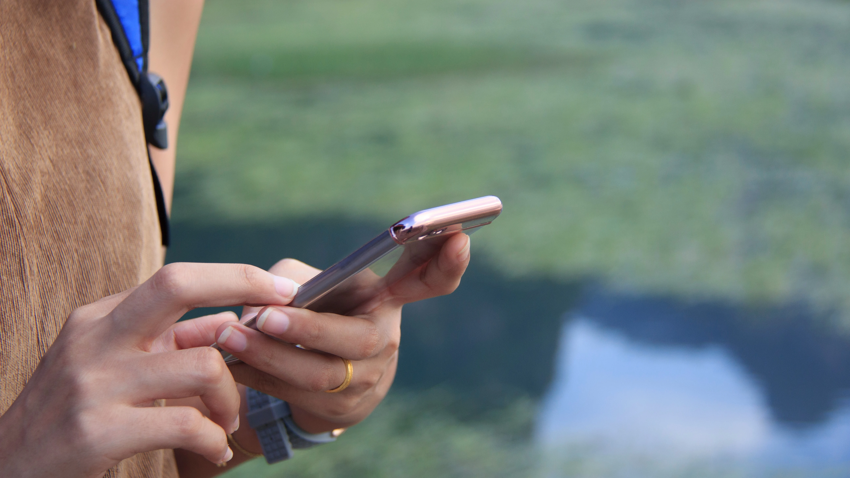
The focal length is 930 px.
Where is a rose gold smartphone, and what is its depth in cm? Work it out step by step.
Pixel: (388, 259)
Endpoints: (223, 354), (498, 198)
Size in pixels = √((498 − 223)² + (354 − 198)²) = 316 px
Physical size ≈ 12.2 cm
Distance = focal length × physical size ÷ size in pixels = 930 × 12.2 ÷ 316 = 35.9 cm
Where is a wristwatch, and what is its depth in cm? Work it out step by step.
Pixel: (280, 428)
Endpoints: (248, 405), (308, 447)
Size in pixels = √((308 − 248)² + (447 − 405)²) = 73 px
Physical size ≈ 3.8 cm
Distance = focal length × physical size ÷ size in pixels = 930 × 3.8 ÷ 73 = 48.4 cm
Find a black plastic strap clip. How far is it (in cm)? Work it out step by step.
Pixel: (154, 109)
Endpoints: (150, 73), (159, 148)
Size in pixels = √((159 − 150)² + (148 − 73)²) = 76 px
Physical size ≈ 3.9 cm
Distance = focal length × physical size ÷ size in pixels = 930 × 3.9 ÷ 76 = 47.7 cm
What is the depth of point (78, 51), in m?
0.411
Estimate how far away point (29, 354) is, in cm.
36.1
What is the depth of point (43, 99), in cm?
38.6
